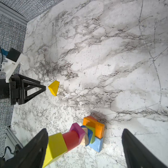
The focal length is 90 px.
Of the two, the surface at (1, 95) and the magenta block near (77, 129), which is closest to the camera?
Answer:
magenta block near (77, 129)
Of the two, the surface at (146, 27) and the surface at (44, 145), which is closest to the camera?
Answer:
surface at (44, 145)
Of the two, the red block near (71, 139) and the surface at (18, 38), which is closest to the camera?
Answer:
red block near (71, 139)
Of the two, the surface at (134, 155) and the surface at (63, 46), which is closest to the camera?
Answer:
surface at (134, 155)
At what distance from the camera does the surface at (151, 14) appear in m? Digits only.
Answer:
0.21
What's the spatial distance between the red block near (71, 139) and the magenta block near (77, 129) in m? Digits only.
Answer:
0.02
